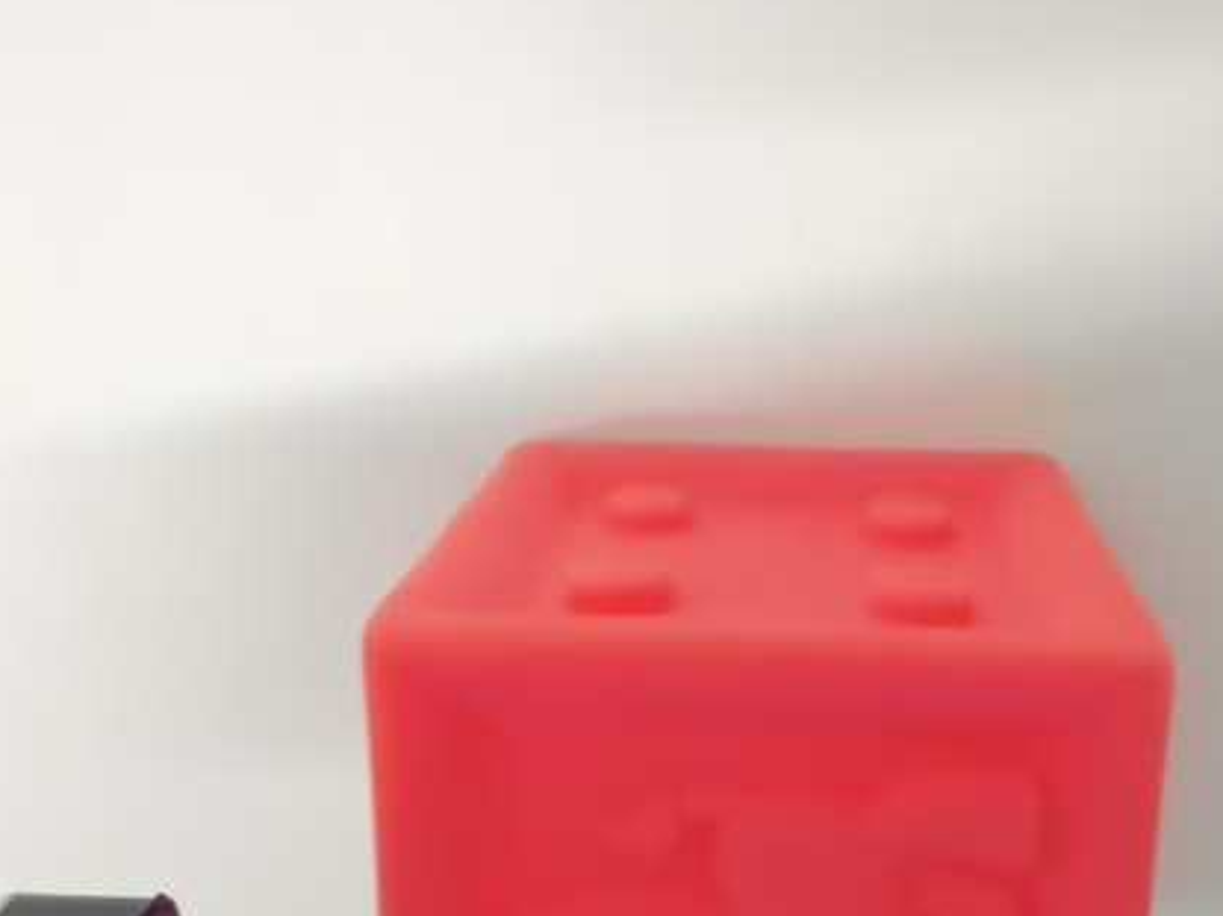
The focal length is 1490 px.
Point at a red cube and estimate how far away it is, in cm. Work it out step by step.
Location: (770, 746)
Edge pixels: (381, 848), (1153, 848)
Apparent size = 1153 - 381 = 772 px
Real size ≈ 5.2 cm
Depth = focal length · real size / apparent size = 1490 · 5.2 / 772 = 10.0 cm
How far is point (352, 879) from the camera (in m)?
0.158
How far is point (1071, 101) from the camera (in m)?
0.135
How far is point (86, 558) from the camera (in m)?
0.147
